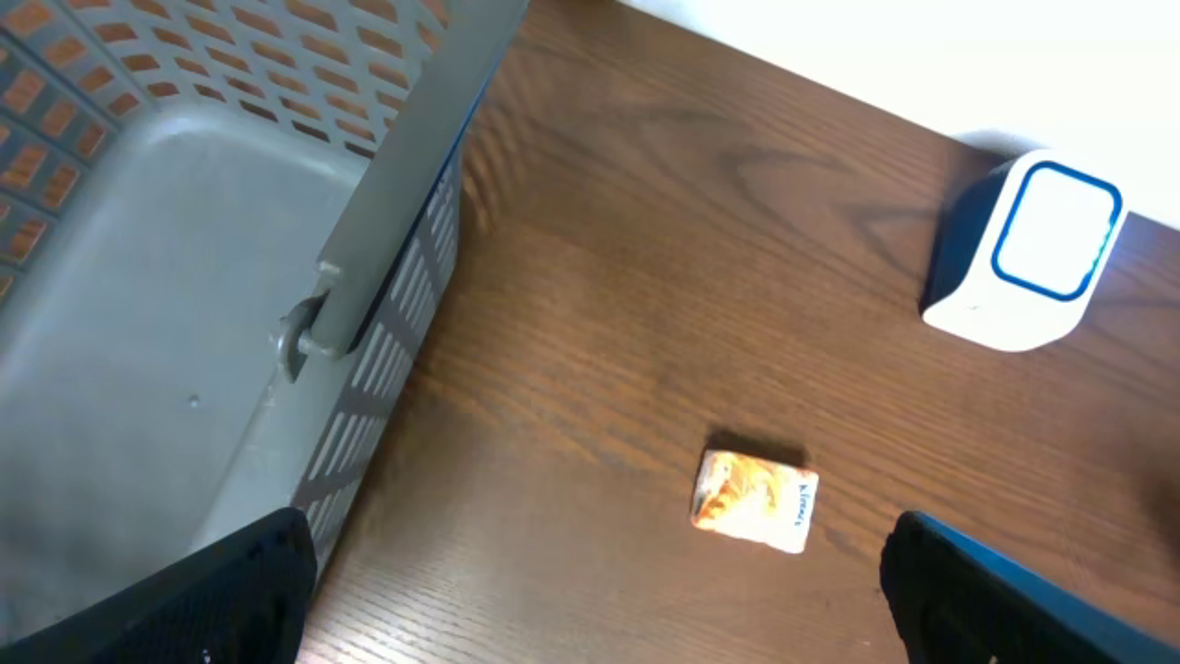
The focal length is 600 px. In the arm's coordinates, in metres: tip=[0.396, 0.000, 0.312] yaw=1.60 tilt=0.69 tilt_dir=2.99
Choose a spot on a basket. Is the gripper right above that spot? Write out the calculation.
Basket: pixel (231, 130)
Spot straight below the gripper: (524, 486)
Gap right in the picture ~ -0.209 m
Gap up in the picture ~ 0.236 m
Picture right, in the arm's axes = (cos(yaw), sin(yaw)) = (cos(1.60), sin(1.60)) = (-0.029, 1.000)
Picture up, in the arm's axes = (-sin(yaw), cos(yaw)) = (-1.000, -0.029)
Move = gap right * picture right + gap up * picture up = -0.209 * (-0.029, 1.000) + 0.236 * (-1.000, -0.029) = (-0.230, -0.216) m
Goal = tip + move = (0.396, 0.000) + (-0.230, -0.216) = (0.166, -0.216) m
Distance to move = sqrt((-0.230)**2 + (-0.216)**2) = 0.316 m
Lined up (within 0.02 m)? 0.316 >= 0.02, so no
